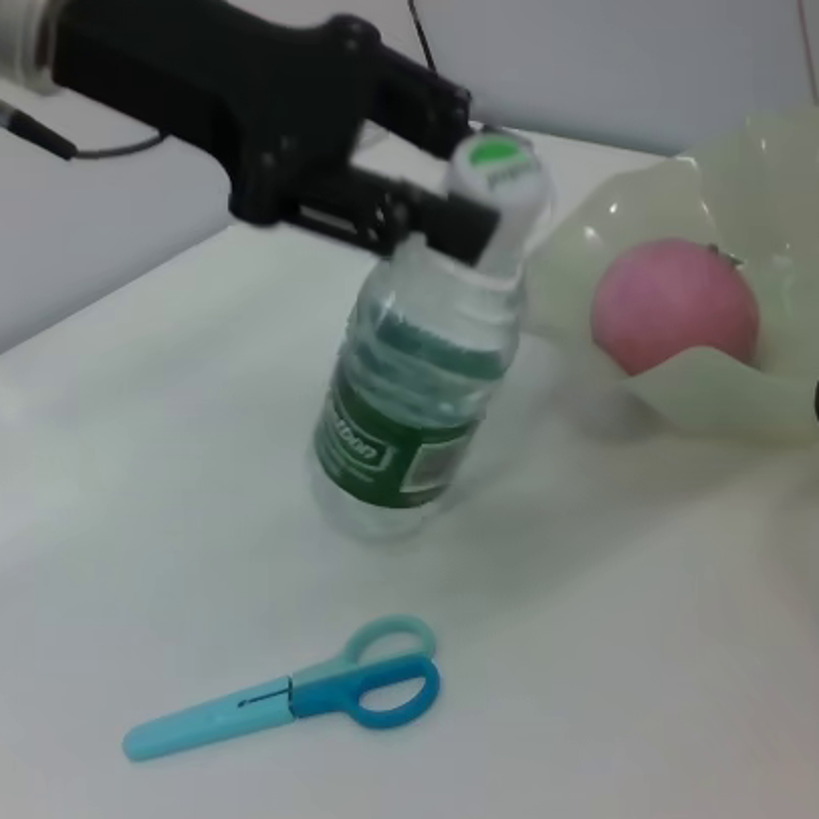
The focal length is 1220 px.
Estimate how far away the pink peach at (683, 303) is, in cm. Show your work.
Real size: about 6.1 cm
Edge pixels: (593, 311), (753, 297)
Size in pixels = sqrt((753 - 593)^2 + (311 - 297)^2) = 161 px
Depth = focal length * real size / size in pixels = 1220 * 6.1 / 161 = 46.2 cm
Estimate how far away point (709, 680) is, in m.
0.385
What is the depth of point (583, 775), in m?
0.373
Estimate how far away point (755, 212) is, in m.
0.561
